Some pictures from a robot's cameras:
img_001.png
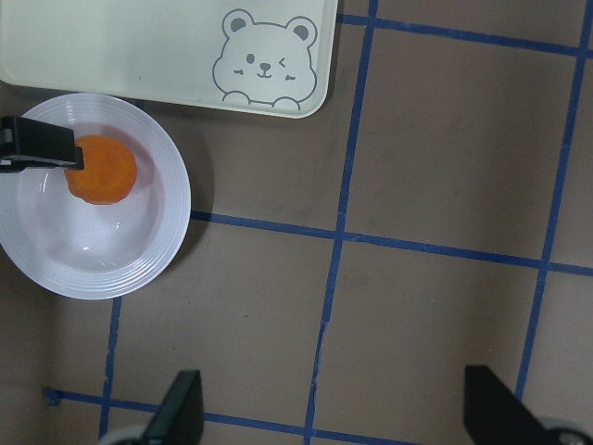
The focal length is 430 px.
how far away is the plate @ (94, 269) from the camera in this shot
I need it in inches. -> ~19.2 in
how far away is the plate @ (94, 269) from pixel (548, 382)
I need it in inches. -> ~21.4 in
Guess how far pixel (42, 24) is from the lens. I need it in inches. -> ~18.8 in
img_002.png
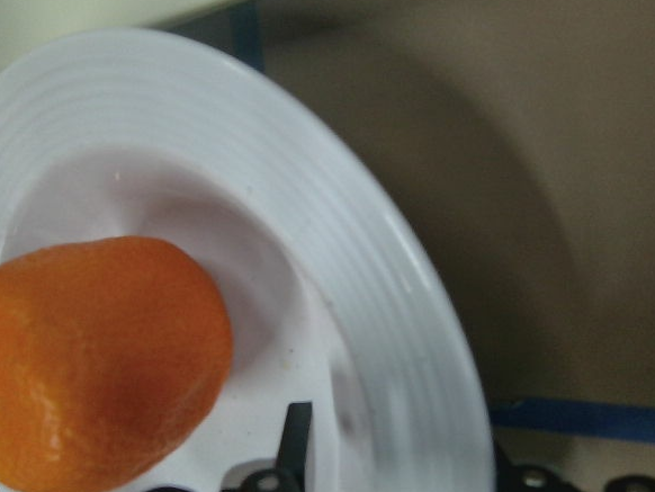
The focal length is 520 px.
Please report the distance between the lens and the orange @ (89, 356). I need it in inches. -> ~4.9 in
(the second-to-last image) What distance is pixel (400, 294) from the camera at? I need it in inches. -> ~19.7 in
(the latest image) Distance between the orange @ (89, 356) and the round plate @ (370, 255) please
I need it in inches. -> ~2.8 in
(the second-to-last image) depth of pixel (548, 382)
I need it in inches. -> ~19.9 in
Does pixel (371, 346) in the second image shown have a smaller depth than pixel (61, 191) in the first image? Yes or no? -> yes
